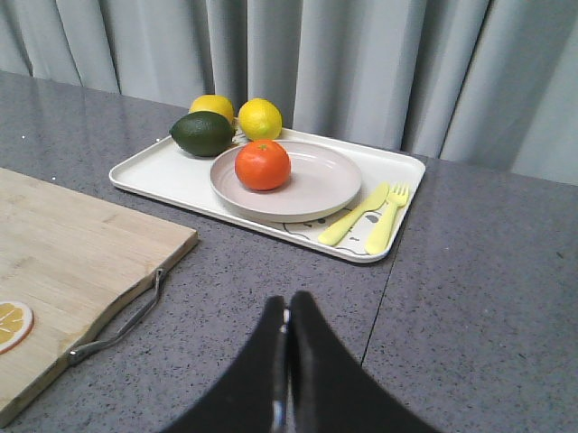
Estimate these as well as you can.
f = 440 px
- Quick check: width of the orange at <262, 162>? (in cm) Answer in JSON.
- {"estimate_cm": 7.0}
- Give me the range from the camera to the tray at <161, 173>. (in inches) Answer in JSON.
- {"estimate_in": 24.0}
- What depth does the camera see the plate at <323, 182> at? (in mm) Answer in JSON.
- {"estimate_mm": 609}
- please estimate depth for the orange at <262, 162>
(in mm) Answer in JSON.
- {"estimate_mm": 548}
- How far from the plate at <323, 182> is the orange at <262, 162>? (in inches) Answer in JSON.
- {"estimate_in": 4.1}
